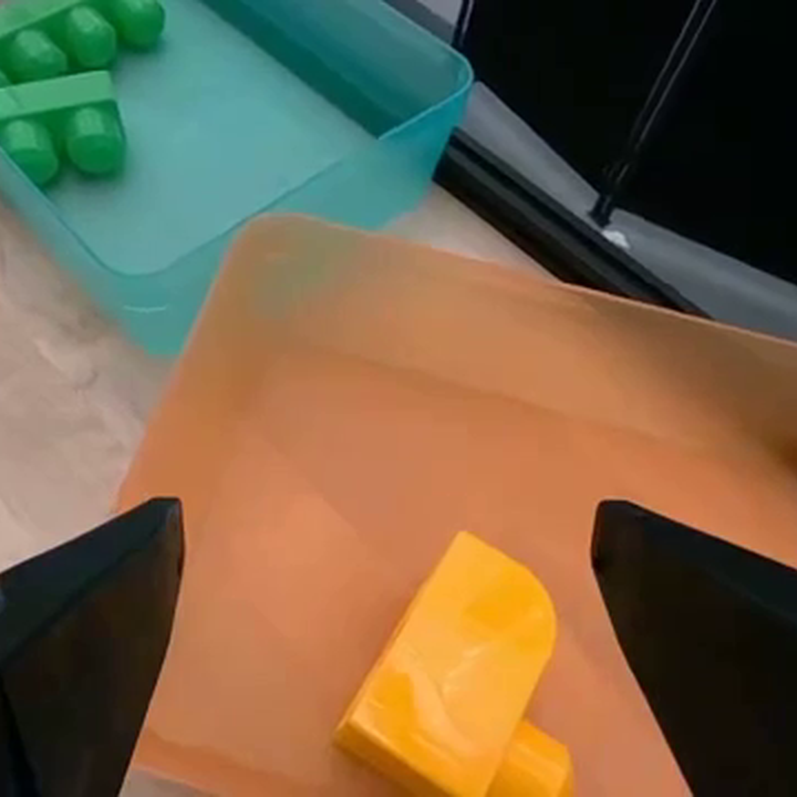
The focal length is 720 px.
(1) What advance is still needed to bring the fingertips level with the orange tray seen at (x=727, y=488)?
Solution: 16.2 centimetres
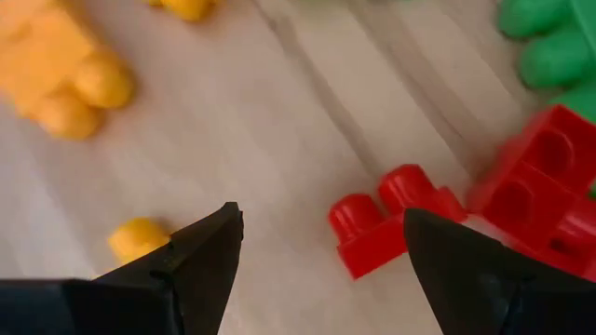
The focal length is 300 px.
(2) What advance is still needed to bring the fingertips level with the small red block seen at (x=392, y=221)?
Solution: 3.6 centimetres
